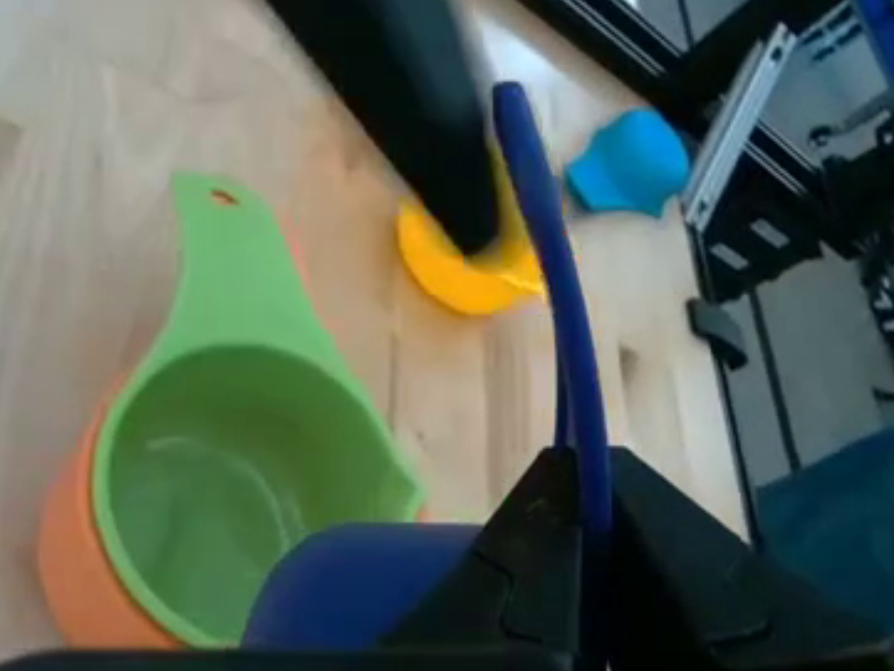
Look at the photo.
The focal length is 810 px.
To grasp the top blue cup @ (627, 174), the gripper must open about 59 millimetres.
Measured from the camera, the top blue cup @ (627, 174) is 493 millimetres away.
